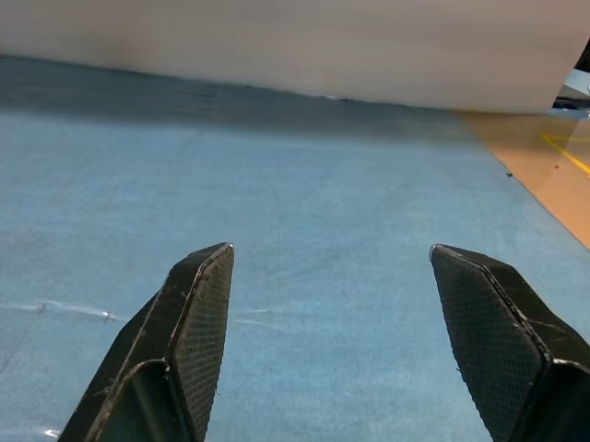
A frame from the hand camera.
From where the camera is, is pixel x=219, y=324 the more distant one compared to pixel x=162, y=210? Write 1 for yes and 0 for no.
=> 0
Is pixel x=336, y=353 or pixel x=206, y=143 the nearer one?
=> Pixel x=336, y=353
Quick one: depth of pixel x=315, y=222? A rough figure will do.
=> Roughly 312 mm
